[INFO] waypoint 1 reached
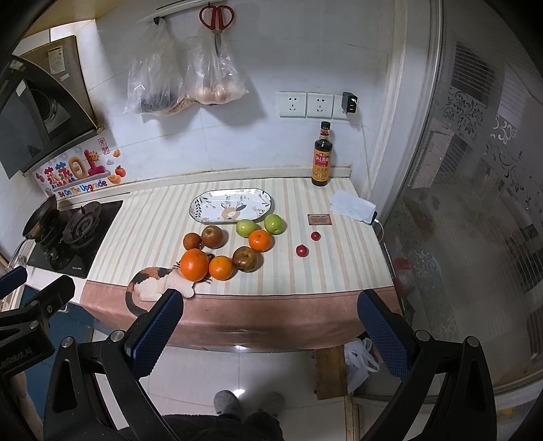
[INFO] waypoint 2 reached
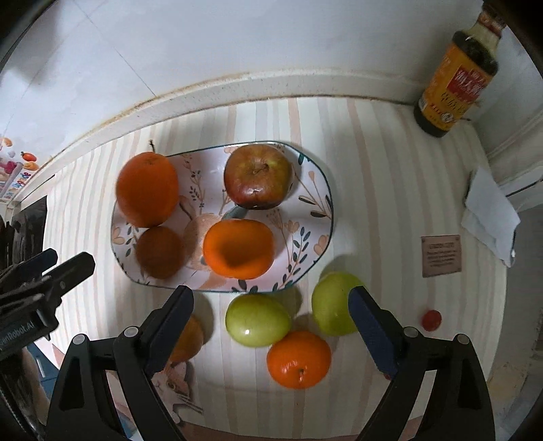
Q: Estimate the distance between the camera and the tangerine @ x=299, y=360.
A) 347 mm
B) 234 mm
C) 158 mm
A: C
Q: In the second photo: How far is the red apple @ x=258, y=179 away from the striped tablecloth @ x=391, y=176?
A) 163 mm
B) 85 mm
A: A
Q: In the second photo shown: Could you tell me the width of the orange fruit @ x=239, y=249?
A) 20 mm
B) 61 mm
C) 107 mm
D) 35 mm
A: B
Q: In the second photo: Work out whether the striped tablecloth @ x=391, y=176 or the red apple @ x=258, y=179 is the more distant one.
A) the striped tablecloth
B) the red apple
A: A
